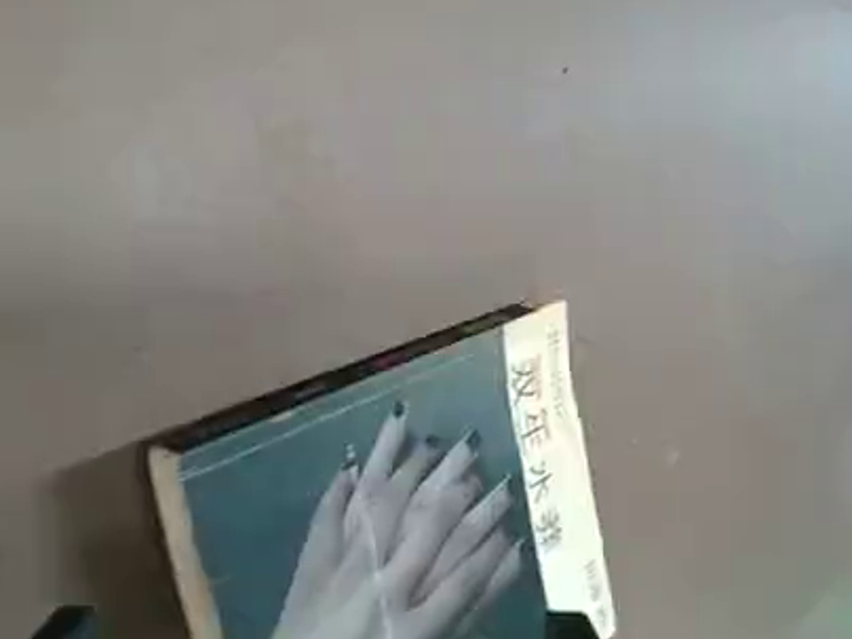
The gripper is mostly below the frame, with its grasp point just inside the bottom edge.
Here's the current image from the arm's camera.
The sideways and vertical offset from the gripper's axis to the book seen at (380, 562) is 10 mm right and 34 mm down.
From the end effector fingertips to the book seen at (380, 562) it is 126 mm.
